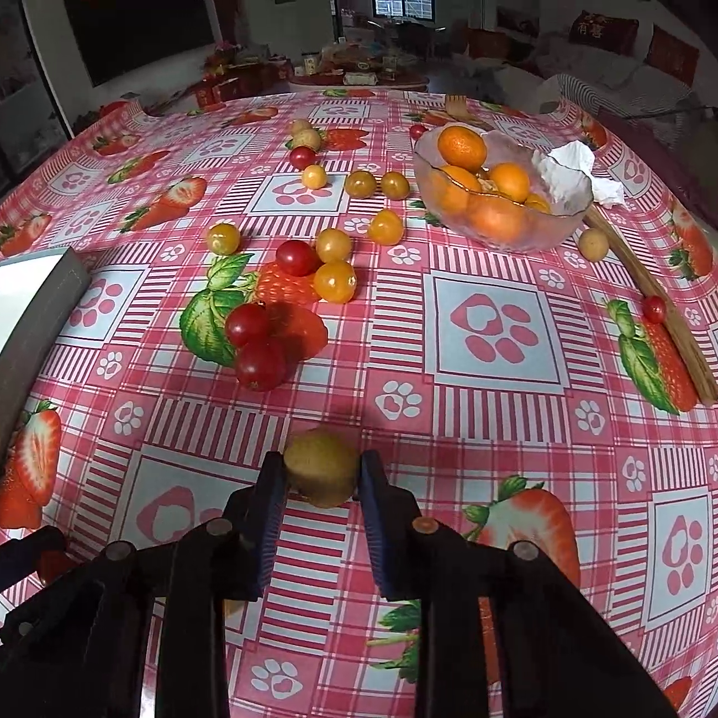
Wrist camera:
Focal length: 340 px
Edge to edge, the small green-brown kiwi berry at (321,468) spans 2.5 cm.
